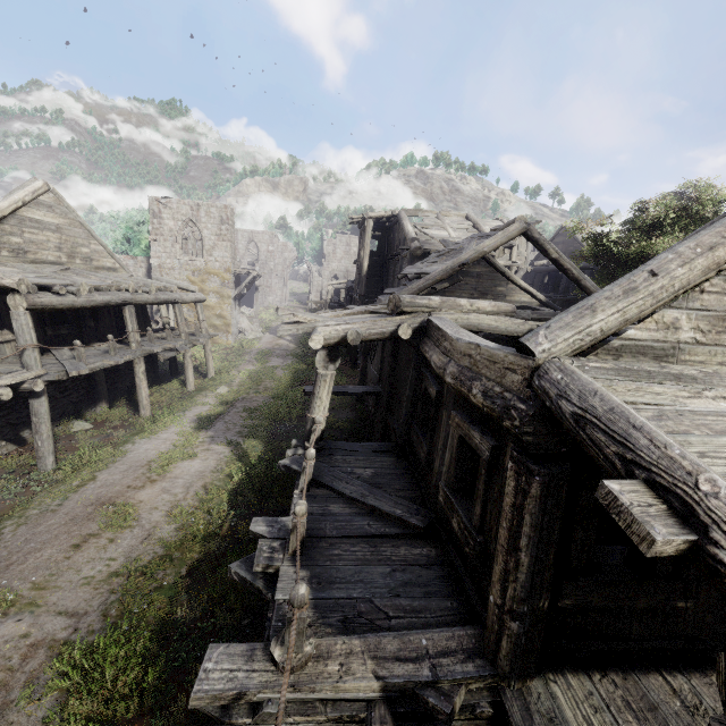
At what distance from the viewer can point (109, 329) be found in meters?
16.6

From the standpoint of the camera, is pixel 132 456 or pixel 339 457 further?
pixel 132 456

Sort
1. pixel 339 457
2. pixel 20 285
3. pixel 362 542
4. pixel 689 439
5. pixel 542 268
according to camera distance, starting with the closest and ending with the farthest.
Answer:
pixel 689 439 → pixel 362 542 → pixel 339 457 → pixel 20 285 → pixel 542 268

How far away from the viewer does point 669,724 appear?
11.0 ft

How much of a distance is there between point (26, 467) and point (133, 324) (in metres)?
6.08

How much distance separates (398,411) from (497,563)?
587cm

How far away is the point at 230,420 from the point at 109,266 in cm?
944

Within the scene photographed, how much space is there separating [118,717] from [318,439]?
4.92 meters

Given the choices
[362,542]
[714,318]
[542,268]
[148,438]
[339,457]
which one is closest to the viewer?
[714,318]

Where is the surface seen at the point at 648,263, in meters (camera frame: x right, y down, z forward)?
(2.86, -0.99, 3.64)

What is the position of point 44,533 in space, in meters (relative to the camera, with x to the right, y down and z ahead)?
(-6.80, 3.65, 7.76)

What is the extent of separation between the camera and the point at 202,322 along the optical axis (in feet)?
69.3

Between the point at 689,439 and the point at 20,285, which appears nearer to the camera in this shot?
the point at 689,439

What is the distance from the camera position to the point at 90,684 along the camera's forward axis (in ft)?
16.4

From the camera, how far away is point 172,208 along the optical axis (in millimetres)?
28250

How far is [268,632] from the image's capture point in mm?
4234

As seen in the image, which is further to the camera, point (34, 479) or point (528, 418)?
point (34, 479)

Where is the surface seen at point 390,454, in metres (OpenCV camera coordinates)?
(0.62, 2.05, 8.15)

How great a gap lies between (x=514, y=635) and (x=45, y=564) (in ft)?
27.6

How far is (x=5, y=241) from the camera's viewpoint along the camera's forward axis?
39.6 feet

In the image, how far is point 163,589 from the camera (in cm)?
664

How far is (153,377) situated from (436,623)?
65.6 feet

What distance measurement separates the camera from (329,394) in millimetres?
8070
